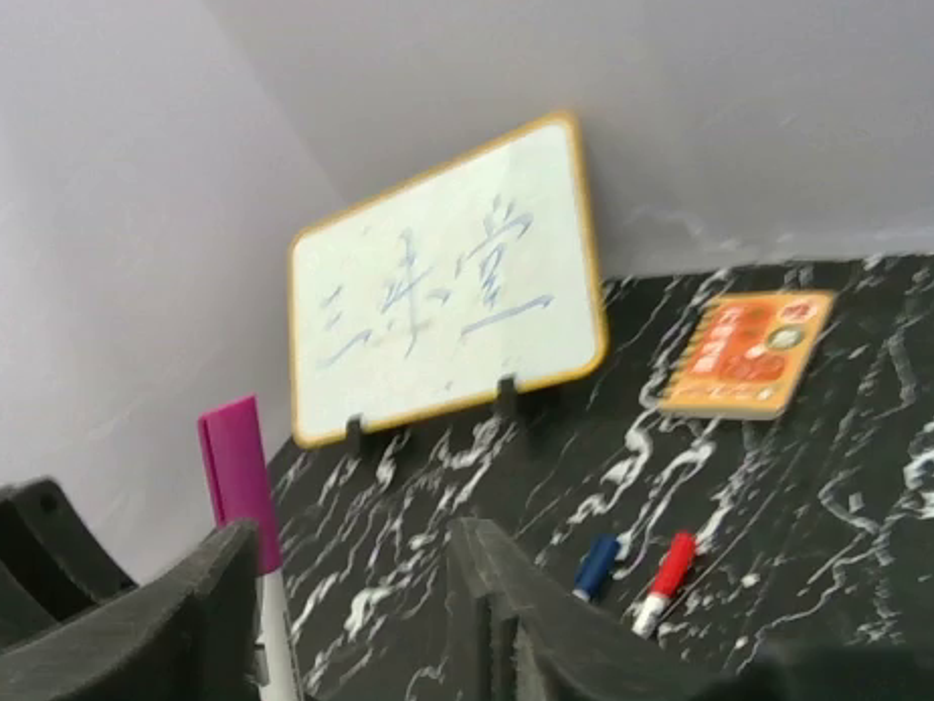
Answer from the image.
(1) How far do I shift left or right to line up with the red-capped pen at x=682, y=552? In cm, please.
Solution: 16.1 cm to the right
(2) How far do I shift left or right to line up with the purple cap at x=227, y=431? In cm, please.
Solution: 2.9 cm to the left
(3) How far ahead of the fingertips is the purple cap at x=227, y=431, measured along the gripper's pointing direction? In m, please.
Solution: Approximately 0.033 m
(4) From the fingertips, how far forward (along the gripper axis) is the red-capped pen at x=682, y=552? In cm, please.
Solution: Approximately 13.9 cm
